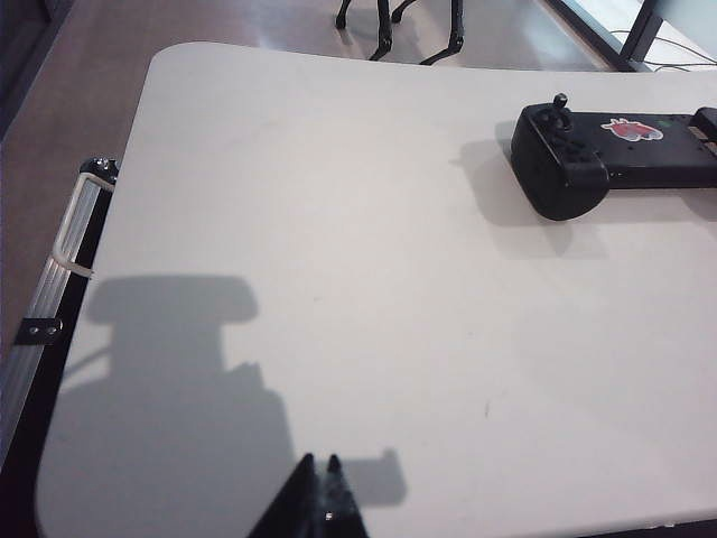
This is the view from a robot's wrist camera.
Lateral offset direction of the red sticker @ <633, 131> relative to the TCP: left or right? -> right
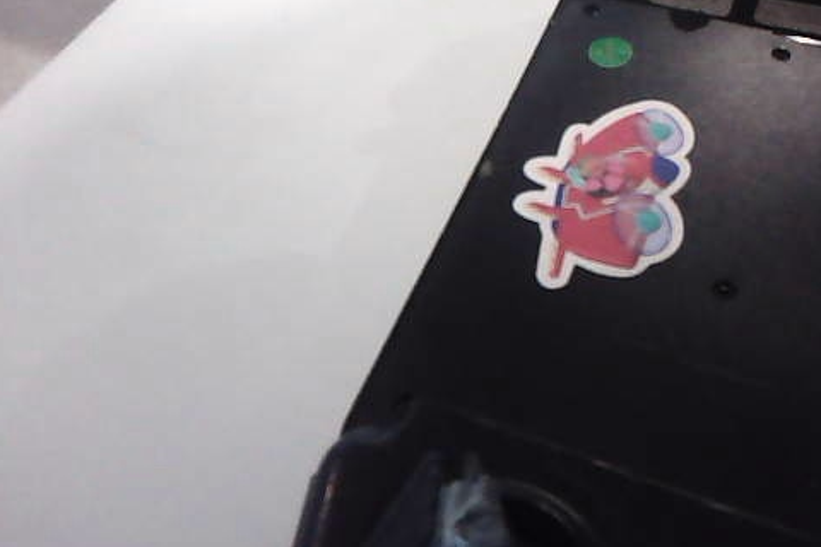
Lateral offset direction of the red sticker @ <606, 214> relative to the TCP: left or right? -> right
